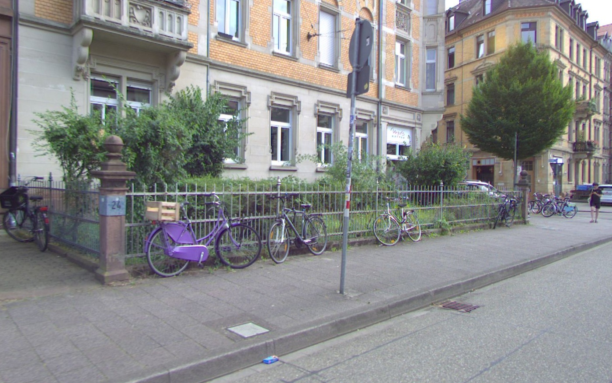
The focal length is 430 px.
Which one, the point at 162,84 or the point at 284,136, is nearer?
the point at 162,84

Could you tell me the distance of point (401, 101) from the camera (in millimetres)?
21119

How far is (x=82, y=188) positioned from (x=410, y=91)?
59.8 feet

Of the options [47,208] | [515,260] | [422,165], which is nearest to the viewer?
[47,208]

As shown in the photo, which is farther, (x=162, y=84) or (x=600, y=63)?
(x=600, y=63)

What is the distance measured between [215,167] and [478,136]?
57.7 feet

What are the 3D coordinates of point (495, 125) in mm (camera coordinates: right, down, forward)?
(9971, -3354, 24124)

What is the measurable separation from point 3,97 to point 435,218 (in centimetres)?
1107

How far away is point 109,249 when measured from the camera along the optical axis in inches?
212

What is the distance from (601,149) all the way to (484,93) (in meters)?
31.3

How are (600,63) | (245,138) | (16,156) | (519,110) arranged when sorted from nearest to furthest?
(16,156) < (245,138) < (519,110) < (600,63)

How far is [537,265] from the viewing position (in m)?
9.11

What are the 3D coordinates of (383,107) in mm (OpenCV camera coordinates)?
(3466, -3710, 20237)

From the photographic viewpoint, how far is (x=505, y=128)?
77.8 ft

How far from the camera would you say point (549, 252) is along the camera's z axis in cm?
981

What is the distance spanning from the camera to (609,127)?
170ft

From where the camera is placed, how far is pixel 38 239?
23.5 feet

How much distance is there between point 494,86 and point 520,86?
1.57 meters

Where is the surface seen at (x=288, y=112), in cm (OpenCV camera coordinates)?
(-71, -295, 1682)

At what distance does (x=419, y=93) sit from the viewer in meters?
22.4

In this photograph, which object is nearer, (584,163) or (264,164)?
(264,164)

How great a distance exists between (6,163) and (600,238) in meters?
15.5

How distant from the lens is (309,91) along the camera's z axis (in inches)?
663
